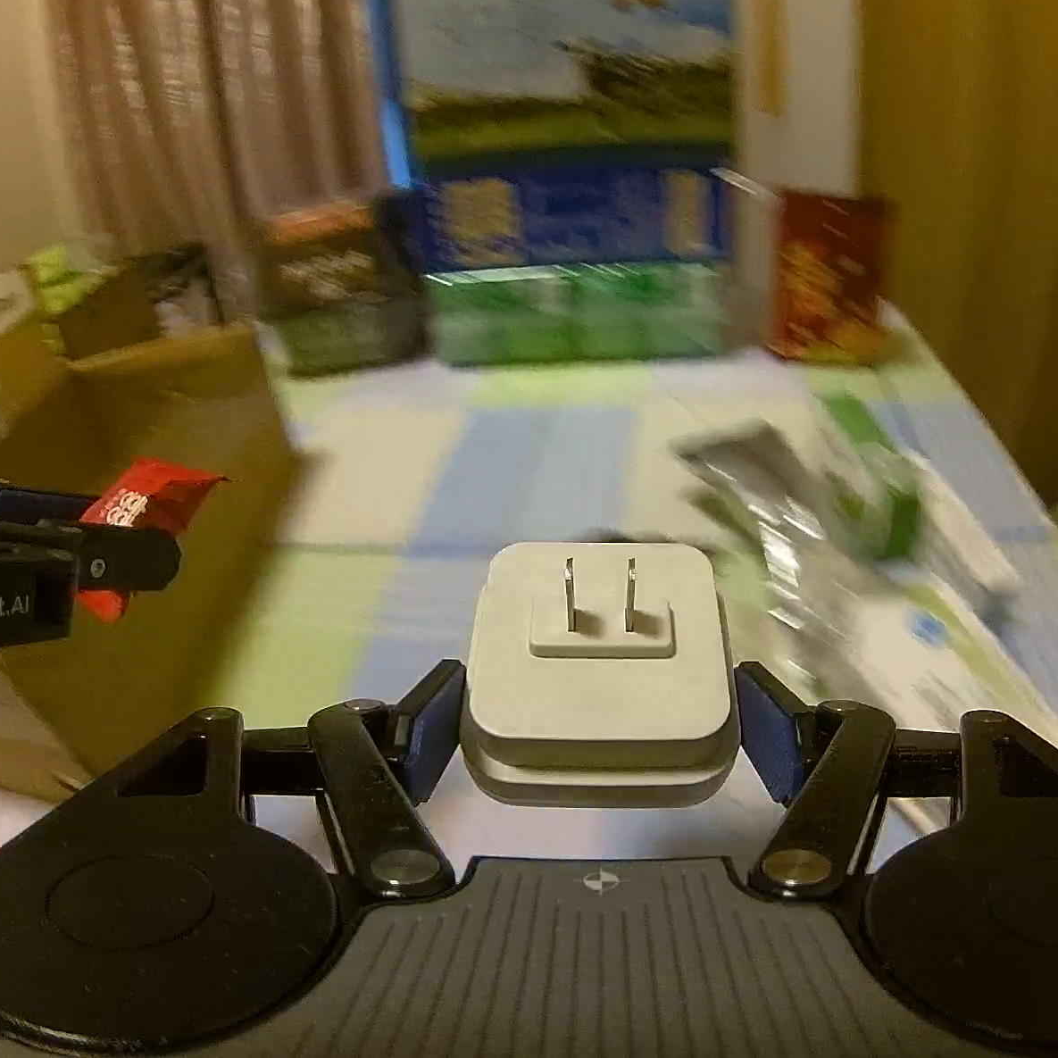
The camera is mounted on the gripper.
A puck slides from the dark box at pixel (335,291) horizontally toward the right border of the image. Will it go over the image's central vertical line? Answer in JSON.
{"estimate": "yes"}

Where, left or right, would the red box at pixel (830,278) be in a top-bottom flipped copy of the picture? Answer in JSON.
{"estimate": "right"}

